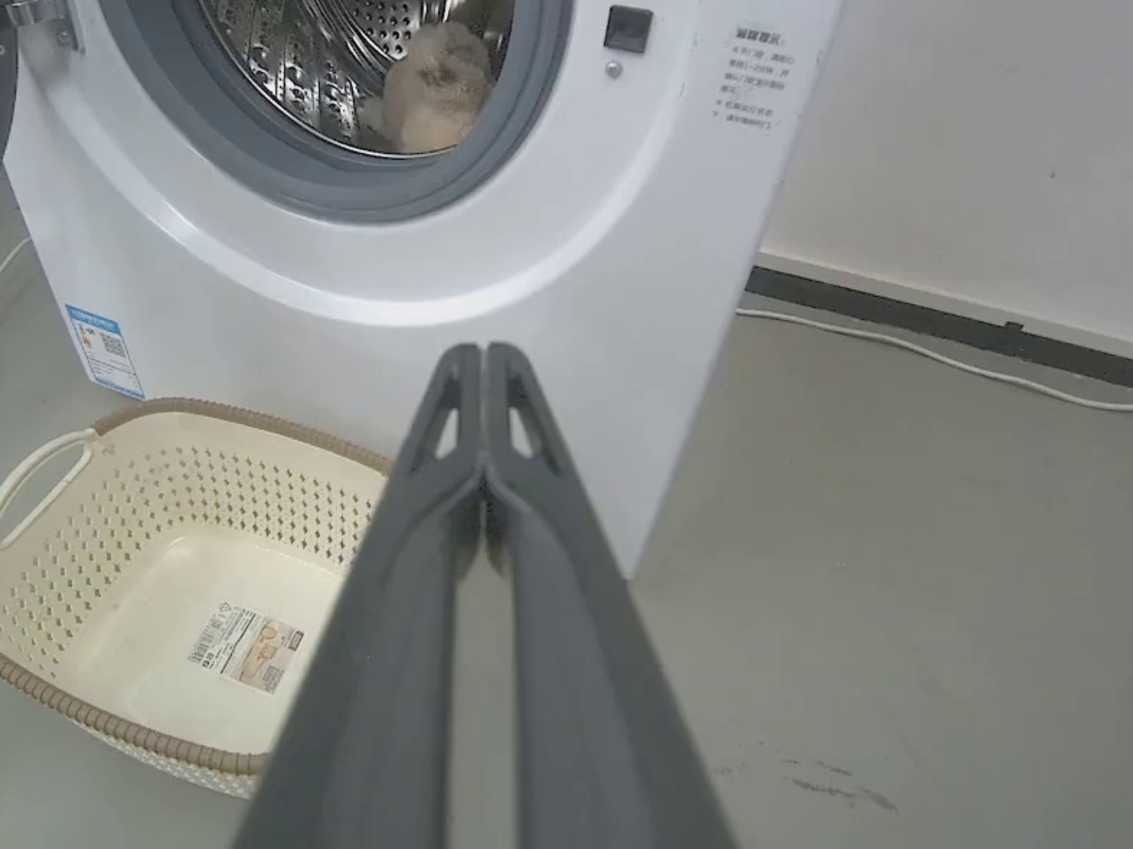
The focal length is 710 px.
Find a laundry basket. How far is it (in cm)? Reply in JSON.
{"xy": [146, 601], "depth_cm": 61.4}
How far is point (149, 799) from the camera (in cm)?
50.3
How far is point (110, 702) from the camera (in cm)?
54.5
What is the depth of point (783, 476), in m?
0.763
